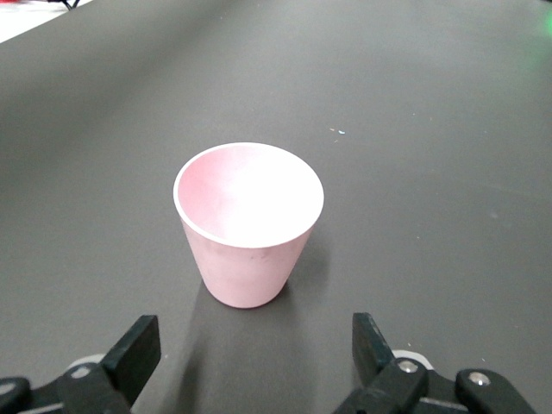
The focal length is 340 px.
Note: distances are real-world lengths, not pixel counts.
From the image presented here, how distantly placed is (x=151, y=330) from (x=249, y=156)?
10.7 centimetres

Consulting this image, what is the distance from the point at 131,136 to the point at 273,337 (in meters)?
0.23

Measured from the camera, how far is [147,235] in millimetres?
240

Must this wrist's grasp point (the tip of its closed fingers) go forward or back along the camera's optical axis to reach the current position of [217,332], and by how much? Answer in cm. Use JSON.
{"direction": "forward", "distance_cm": 3.4}

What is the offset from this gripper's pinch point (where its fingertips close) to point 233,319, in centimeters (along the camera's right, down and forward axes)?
(-1.8, 0.5, 4.1)

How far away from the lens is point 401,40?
56.9cm

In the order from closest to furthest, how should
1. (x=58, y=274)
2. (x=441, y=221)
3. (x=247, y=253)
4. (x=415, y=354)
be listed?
(x=247, y=253), (x=415, y=354), (x=58, y=274), (x=441, y=221)

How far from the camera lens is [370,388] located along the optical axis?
0.09m

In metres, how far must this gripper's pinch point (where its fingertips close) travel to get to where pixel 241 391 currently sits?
0.04

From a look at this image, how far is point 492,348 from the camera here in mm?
210

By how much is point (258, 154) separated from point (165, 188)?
112mm

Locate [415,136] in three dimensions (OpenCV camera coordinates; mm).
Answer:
(151, -82, 369)

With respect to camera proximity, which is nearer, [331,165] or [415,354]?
[415,354]

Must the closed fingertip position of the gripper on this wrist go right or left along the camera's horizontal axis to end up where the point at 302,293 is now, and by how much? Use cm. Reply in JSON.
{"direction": "right", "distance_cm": 2.6}

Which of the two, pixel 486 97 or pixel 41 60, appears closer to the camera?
pixel 41 60

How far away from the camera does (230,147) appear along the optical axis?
19.3 centimetres

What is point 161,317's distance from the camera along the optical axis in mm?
201

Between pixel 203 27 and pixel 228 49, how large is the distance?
8.7cm

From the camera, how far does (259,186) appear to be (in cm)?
21.0

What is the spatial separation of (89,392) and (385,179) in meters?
0.28

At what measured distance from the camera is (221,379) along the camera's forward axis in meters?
0.18

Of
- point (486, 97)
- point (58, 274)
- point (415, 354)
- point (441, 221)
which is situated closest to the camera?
point (415, 354)

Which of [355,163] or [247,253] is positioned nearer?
[247,253]

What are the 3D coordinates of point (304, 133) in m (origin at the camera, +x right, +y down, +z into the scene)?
(0.026, -0.081, 0.349)

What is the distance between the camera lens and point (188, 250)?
0.24 metres

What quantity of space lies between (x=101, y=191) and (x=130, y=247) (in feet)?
0.21

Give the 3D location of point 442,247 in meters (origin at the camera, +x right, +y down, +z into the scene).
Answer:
(0.130, 0.029, 0.263)
